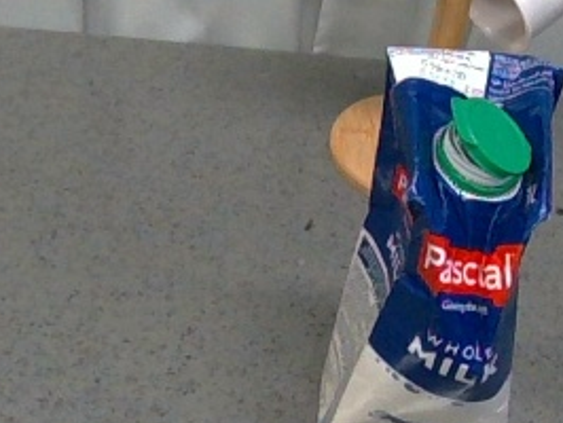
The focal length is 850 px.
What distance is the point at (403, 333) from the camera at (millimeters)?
305 millimeters
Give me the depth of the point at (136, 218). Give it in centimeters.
52.9 centimeters
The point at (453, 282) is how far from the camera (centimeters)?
28.7 centimeters
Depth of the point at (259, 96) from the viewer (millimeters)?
653 millimeters
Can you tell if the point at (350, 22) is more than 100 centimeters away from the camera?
no
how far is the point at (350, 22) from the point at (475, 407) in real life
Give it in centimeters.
43.9 centimeters
